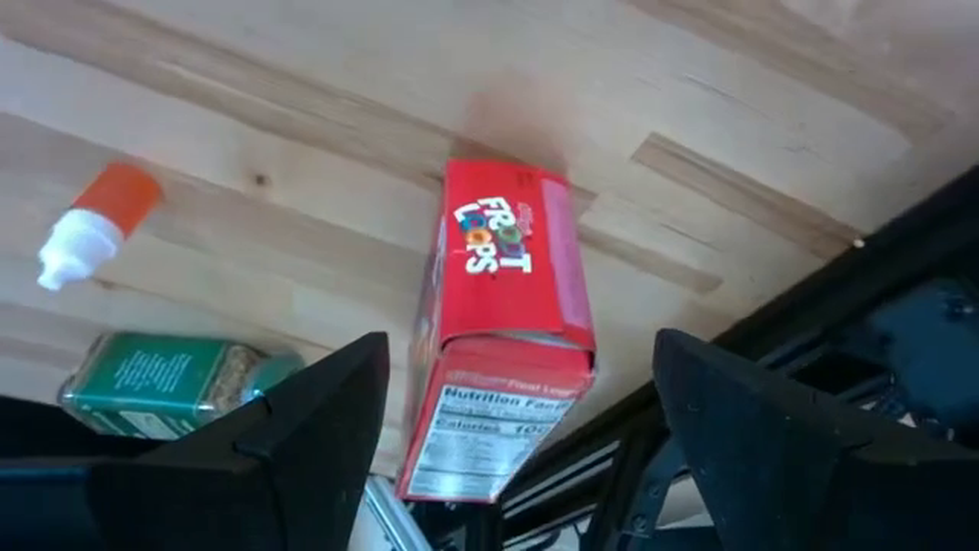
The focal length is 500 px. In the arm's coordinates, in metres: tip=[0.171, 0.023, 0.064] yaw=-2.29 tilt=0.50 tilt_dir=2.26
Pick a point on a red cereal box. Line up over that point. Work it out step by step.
Red cereal box: pixel (505, 335)
Where the gripper would land: (537, 268)
Offset right in the image ≈ -0.007 m
Offset up in the image ≈ -0.006 m
Image right, in the arm's axes = (cos(yaw), sin(yaw)) = (cos(-2.29), sin(-2.29)) = (-0.659, -0.752)
Image up, in the arm's axes = (-sin(yaw), cos(yaw)) = (0.752, -0.659)
Move = offset right × image right + offset up × image up = -0.007 × (-0.659, -0.752) + (-0.006) × (0.752, -0.659) = (0.000, 0.009) m
New position = tip + move = (0.171, 0.023) + (0.000, 0.009) = (0.171, 0.032) m
Distance to move = √(0.000² + 0.009²) = 0.009 m
Lined up to begin with (within 0.02 m)? 0.009 < 0.02, so yes
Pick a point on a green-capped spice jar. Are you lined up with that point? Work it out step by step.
Green-capped spice jar: pixel (158, 383)
Where the gripper would land: (537, 268)
Offset right in the image ≈ -0.177 m
Offset up in the image ≈ -0.126 m
Image right, in the arm's axes = (cos(yaw), sin(yaw)) = (cos(-2.29), sin(-2.29)) = (-0.659, -0.752)
Image up, in the arm's axes = (-sin(yaw), cos(yaw)) = (0.752, -0.659)
Move = offset right × image right + offset up × image up = -0.177 × (-0.659, -0.752) + (-0.126) × (0.752, -0.659) = (0.022, 0.216) m
New position = tip + move = (0.171, 0.023) + (0.022, 0.216) = (0.193, 0.239) m
Distance to move = √(0.022² + 0.216²) = 0.217 m
Lined up (within 0.02 m)? 0.217 ≥ 0.02, so no
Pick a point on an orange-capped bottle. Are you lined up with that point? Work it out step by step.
Orange-capped bottle: pixel (113, 205)
Where the gripper would land: (537, 268)
Offset right in the image ≈ -0.142 m
Offset up in the image ≈ -0.017 m, after correcting for the viewing angle (in raw pixels, the point is above the landing spot)
Image right, in the arm's axes = (cos(yaw), sin(yaw)) = (cos(-2.29), sin(-2.29)) = (-0.659, -0.752)
Image up, in the arm's axes = (-sin(yaw), cos(yaw)) = (0.752, -0.659)
Move = offset right × image right + offset up × image up = -0.142 × (-0.659, -0.752) + (-0.017) × (0.752, -0.659) = (0.081, 0.118) m
New position = tip + move = (0.171, 0.023) + (0.081, 0.118) = (0.252, 0.141) m
Distance to move = √(0.081² + 0.118²) = 0.143 m
Lined up (within 0.02 m)? 0.143 ≥ 0.02, so no
